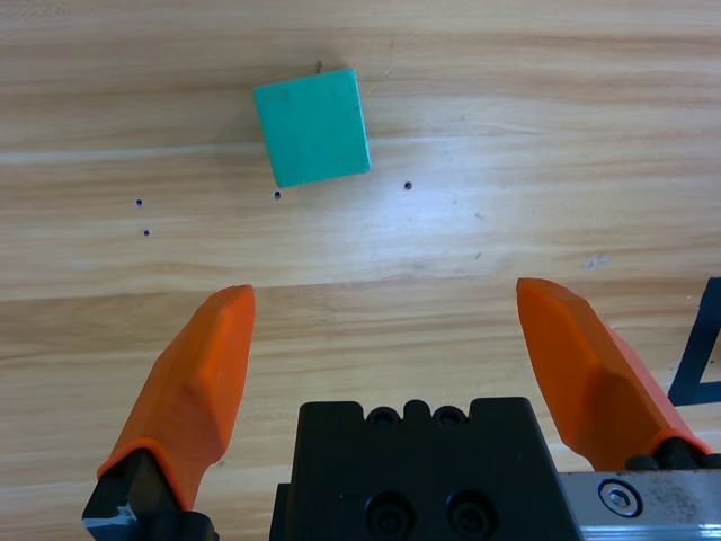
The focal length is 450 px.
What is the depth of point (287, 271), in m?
0.25
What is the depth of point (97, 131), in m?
0.21
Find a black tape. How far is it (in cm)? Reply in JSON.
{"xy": [699, 351], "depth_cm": 29.3}
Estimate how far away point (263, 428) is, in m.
0.29
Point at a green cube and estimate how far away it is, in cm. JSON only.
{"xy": [312, 126], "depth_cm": 17.5}
